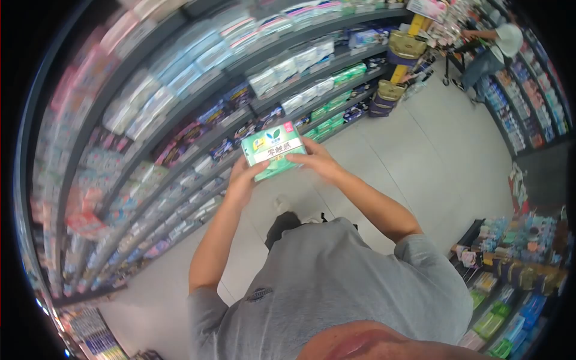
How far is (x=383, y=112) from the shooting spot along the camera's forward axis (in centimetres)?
123.2

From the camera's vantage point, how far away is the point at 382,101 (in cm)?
109.5

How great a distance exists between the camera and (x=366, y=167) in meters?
1.480

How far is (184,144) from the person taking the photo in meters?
0.655

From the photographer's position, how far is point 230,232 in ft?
1.258

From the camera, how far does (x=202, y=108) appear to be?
21.61 inches

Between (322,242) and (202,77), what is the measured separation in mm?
518

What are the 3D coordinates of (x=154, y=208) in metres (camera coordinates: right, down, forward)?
(-0.819, 0.115, 0.833)

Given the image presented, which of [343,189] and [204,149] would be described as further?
[204,149]

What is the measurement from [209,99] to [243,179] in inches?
15.10

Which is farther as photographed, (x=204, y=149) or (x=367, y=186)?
(x=204, y=149)

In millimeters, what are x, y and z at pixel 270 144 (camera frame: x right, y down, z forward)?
(-57, -98, 399)

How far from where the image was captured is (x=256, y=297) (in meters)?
0.253

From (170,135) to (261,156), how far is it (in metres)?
0.465

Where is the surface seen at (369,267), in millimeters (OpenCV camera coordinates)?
(110, 119, 246)

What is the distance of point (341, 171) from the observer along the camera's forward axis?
399 mm

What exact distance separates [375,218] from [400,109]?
1.324 m

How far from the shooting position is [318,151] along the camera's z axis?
0.417 metres

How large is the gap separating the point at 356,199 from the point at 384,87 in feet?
3.236

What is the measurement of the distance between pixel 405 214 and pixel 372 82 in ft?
3.441
